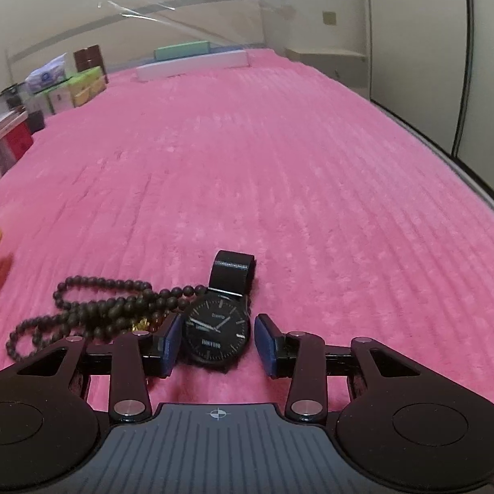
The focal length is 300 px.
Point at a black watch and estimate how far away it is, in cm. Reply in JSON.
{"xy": [217, 319], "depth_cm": 16.1}
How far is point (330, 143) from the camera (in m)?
0.351
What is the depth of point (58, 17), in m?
1.288
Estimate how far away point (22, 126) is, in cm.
55.1
